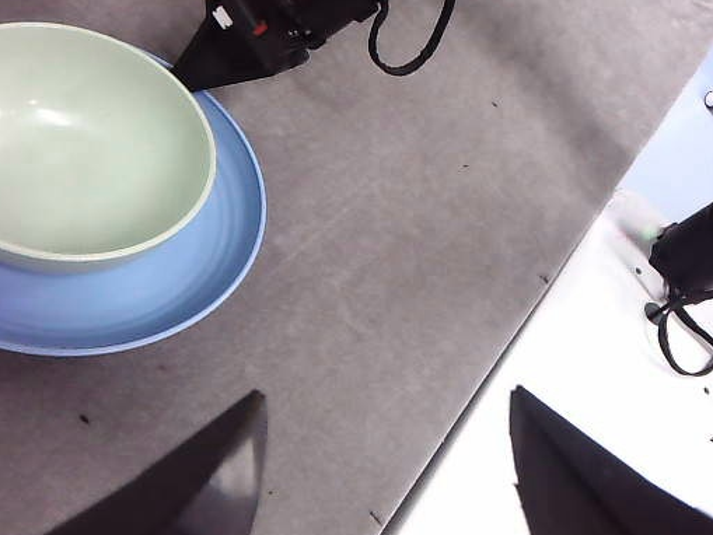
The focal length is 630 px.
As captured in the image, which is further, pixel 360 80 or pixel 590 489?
pixel 360 80

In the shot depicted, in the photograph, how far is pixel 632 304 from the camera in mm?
497

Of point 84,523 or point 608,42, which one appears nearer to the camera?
point 84,523

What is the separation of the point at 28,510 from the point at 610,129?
536mm

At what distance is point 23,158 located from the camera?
329mm

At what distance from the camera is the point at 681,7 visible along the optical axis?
2.428 ft

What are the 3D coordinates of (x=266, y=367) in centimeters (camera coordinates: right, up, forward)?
(-5.0, -5.7, 36.4)

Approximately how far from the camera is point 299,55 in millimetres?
383

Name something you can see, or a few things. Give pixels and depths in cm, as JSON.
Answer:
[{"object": "grey table", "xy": [408, 198], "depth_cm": 45.5}, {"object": "bowl", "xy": [59, 143], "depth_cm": 33.9}, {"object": "plate", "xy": [115, 317], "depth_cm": 31.3}]

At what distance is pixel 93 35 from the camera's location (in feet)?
1.069

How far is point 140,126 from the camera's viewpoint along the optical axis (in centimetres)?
34.9

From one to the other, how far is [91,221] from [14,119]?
0.063 m

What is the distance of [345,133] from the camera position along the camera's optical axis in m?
0.456

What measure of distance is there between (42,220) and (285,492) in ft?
0.603

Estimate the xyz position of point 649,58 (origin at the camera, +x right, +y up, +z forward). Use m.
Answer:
(0.313, 0.224, 0.664)

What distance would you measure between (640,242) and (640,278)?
3.6 centimetres

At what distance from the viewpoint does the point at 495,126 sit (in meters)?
0.523

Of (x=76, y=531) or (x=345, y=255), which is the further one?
(x=345, y=255)
